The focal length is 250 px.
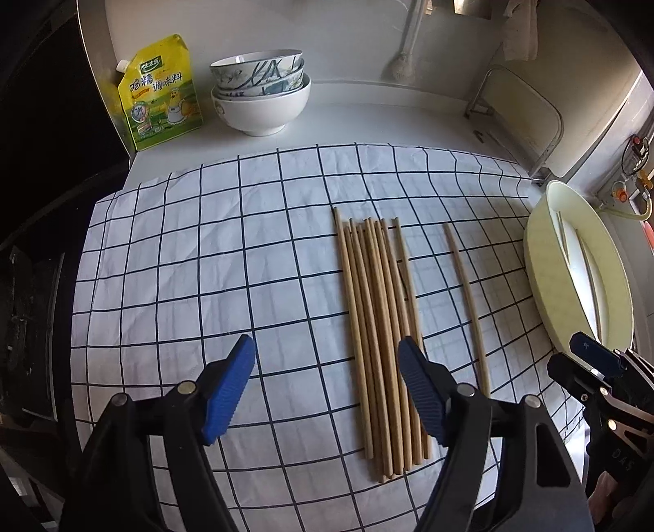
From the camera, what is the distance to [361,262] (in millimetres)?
229

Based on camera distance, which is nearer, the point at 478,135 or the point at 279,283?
the point at 279,283

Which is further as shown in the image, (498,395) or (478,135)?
(478,135)

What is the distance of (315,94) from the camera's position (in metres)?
0.35

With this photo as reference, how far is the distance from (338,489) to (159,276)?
0.830ft

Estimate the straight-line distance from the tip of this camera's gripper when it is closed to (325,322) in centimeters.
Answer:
7.7

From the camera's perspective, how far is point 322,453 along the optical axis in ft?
0.53

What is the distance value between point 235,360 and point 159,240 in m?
0.21

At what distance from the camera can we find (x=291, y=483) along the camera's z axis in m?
0.15

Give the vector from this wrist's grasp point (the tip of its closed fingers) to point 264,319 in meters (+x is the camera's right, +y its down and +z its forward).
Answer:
(-0.052, 0.003, 0.073)

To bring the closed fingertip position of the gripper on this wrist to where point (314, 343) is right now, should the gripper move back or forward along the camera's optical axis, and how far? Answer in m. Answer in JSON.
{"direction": "forward", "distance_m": 0.068}

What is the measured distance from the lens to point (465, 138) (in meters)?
0.38

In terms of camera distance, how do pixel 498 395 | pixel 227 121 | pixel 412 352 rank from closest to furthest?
1. pixel 412 352
2. pixel 498 395
3. pixel 227 121

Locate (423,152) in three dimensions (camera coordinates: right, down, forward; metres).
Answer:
(0.129, -0.161, 0.285)

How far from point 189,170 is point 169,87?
172 millimetres

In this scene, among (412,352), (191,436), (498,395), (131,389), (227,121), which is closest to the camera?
(191,436)

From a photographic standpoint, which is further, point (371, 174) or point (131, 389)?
point (371, 174)

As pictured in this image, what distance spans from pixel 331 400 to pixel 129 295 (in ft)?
0.72

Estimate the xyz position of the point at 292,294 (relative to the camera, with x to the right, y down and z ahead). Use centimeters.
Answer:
(-2.9, 1.7, 21.5)

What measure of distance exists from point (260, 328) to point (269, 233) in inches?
3.64

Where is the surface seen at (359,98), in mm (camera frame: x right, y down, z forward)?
(60, -320, 371)

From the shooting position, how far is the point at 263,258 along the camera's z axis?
22.7cm

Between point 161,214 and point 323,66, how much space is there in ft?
1.11

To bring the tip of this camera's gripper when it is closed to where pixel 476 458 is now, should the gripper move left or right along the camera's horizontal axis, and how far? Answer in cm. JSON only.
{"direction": "right", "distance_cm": 3.8}

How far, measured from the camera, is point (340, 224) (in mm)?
247

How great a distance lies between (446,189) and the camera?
293 millimetres

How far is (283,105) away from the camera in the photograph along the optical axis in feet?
0.82
